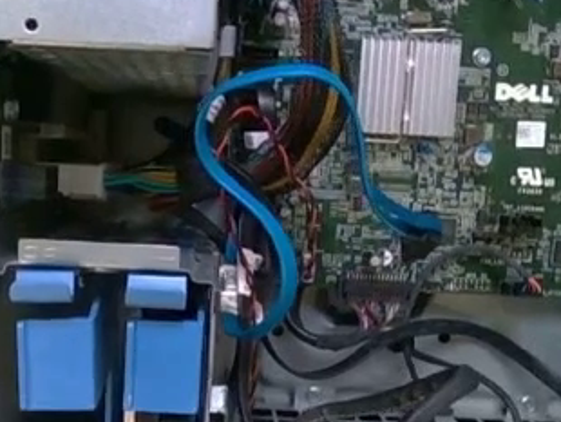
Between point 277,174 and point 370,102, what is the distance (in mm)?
77

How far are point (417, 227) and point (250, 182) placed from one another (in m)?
0.12

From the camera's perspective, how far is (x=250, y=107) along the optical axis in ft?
0.93

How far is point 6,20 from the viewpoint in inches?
6.82

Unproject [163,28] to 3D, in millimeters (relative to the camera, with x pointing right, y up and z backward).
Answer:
(-29, 45, -178)

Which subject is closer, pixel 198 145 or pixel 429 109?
pixel 198 145

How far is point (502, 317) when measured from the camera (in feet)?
1.20

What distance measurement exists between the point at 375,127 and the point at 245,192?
0.12m

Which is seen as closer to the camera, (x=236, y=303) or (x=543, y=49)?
(x=236, y=303)

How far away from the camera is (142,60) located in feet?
0.66

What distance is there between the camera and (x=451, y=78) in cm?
33.2

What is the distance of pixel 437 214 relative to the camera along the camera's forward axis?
0.34 meters

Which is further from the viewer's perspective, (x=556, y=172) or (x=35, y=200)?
(x=556, y=172)

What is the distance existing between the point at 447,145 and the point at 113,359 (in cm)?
20.0

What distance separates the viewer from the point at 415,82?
33.2cm

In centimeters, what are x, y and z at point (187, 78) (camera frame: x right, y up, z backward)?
(-3.1, 4.4, -24.2)

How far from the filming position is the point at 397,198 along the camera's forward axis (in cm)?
34.6
